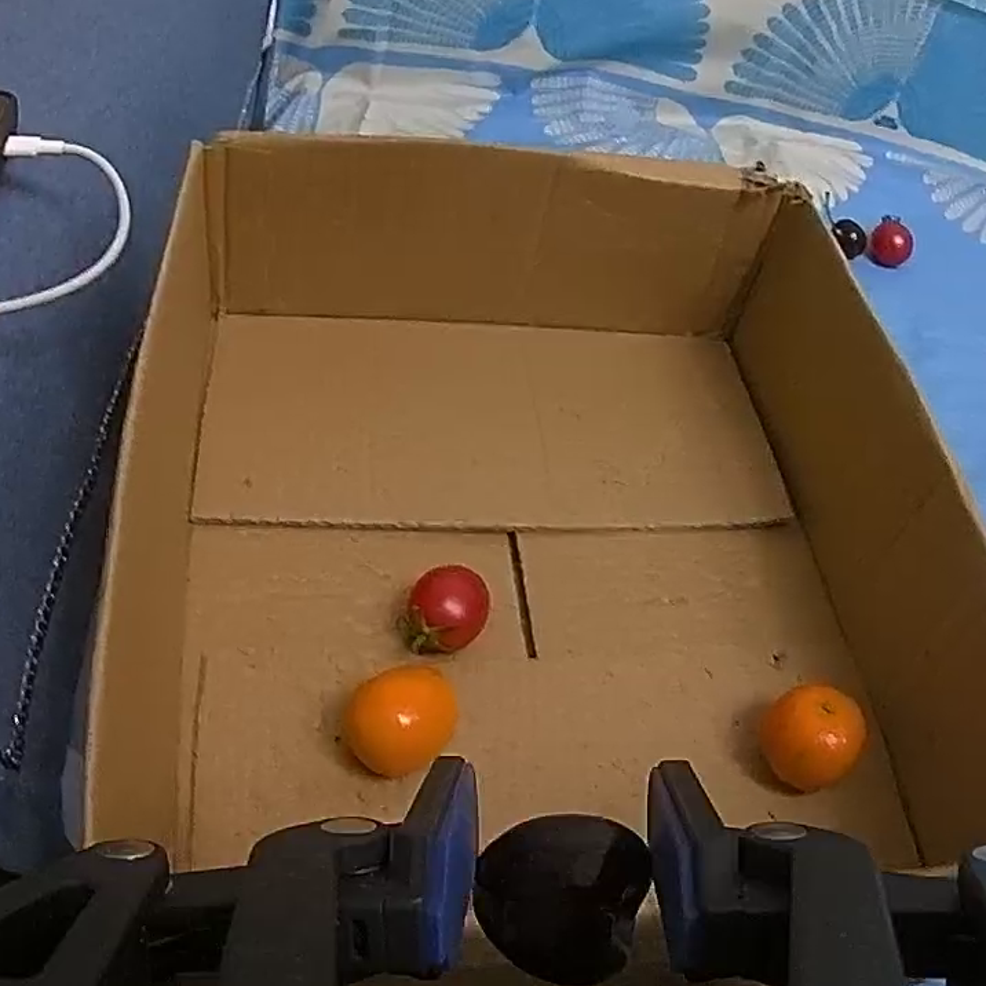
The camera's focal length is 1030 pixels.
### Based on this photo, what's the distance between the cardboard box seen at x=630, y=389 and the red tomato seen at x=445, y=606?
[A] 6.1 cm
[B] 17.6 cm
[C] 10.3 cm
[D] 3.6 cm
B

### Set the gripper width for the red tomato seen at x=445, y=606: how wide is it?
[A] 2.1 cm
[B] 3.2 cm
B

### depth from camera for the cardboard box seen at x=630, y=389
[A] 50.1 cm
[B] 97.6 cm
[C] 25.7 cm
A

